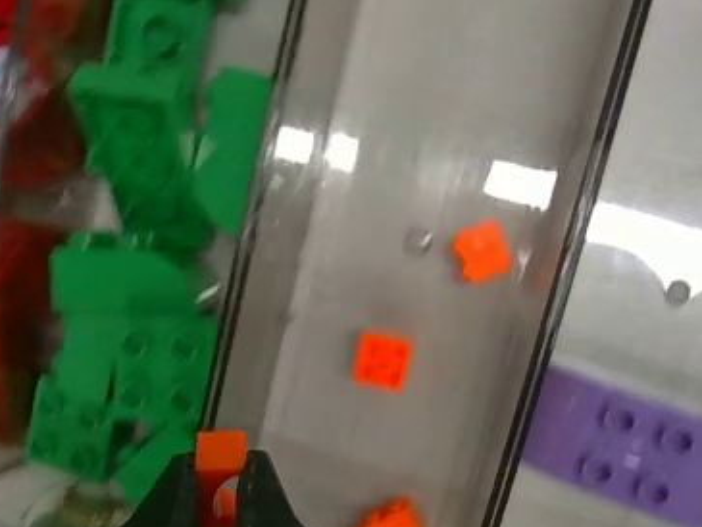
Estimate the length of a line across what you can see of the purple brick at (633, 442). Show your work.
True size ≈ 3.0 cm
Edges: (613, 501), (648, 401)
Size in pixels = √((648 - 613)² + (501 - 401)²) = 106 px
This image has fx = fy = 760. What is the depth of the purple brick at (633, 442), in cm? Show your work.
Distance = focal length × true size / size in pixels = 760 × 3.0 / 106 = 21.5 cm
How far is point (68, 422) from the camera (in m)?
0.263
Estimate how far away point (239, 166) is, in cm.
22.2
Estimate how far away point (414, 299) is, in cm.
24.7
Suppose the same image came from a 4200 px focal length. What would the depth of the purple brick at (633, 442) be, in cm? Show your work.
Distance = focal length × true size / size in pixels = 4200 × 3.0 / 106 = 118.9 cm
